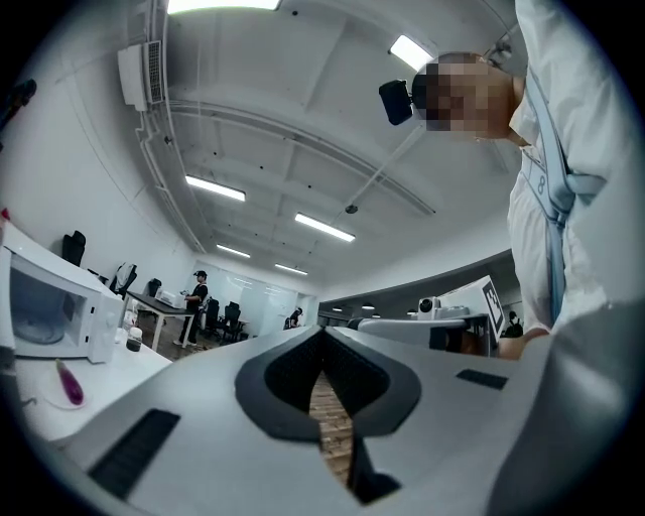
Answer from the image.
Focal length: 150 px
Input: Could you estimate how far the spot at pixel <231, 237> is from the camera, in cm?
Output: 540.9 cm
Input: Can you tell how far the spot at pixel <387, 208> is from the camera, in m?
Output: 2.932 m
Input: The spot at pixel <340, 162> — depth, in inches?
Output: 82.4 in
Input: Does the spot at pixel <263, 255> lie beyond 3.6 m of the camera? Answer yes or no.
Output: Yes
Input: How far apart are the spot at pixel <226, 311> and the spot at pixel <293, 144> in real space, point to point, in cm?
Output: 418.2 cm
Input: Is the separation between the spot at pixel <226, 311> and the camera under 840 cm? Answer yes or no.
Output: Yes
